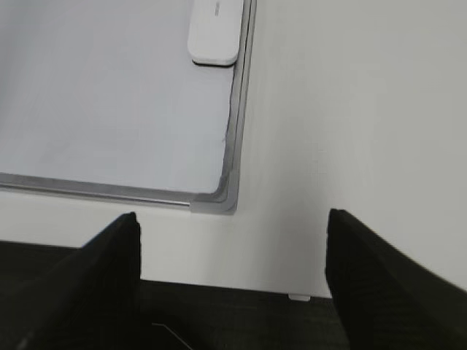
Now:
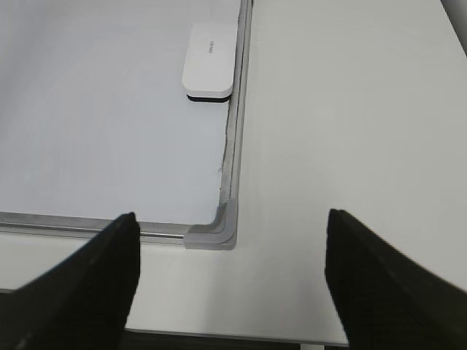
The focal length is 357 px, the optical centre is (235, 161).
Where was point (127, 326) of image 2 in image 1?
[142, 277]
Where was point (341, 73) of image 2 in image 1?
[347, 38]
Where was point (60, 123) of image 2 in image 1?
[69, 85]
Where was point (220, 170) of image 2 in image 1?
[223, 140]
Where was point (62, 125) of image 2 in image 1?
[72, 87]
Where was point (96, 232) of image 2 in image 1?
[112, 197]
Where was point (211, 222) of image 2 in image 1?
[215, 191]
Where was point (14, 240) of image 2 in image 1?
[39, 200]
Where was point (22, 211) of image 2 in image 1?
[43, 174]
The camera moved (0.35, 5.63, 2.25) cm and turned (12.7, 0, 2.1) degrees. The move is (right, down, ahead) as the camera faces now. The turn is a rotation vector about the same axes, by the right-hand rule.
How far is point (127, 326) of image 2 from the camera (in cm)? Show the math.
In image 1: (142, 277)
Lens distortion: small
With the camera's turn undone = (142, 277) rotated by (-12.7, 0, -2.1) degrees = (138, 377)
Parallax in y = 377 - 326 = 51 px
Pixels from centre = 377 - 161 = 216 px
Depth = (focal length * move down - pixels from centre * move ahead) / parallax = (357 * 5.63 - 216 * 2.25) / 51 = (2009.91 - 486) / 51 = 1523.91 / 51 = 29.9 cm
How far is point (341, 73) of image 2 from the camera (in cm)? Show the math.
In image 1: (347, 38)
Lens distortion: small
With the camera's turn undone = (347, 38) rotated by (-12.7, 0, -2.1) degrees = (338, 118)
Parallax in y = 118 - 73 = 45 px
Pixels from centre = 118 - 161 = -43 px
Depth = (focal length * move down - pixels from centre * move ahead) / parallax = (357 * 5.63 - (-43) * 2.25) / 45 = (2009.91 - (-96.75)) / 45 = 2106.66 / 45 = 46.8 cm
